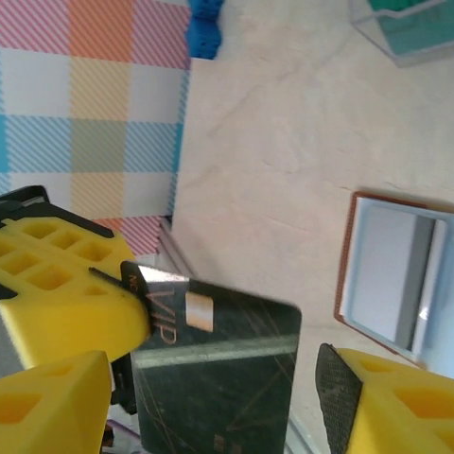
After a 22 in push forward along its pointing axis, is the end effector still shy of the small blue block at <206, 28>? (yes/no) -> No
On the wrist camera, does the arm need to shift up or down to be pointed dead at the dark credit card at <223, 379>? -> That's a move down.
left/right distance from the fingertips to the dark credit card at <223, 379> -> That's 0.1 in to the right.
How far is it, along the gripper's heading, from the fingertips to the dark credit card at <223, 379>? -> 0.4 in along the approach axis.
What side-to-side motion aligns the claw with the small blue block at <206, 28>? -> My estimate is 0.3 in to the left.
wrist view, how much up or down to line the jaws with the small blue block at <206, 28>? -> Go 3.6 in up.
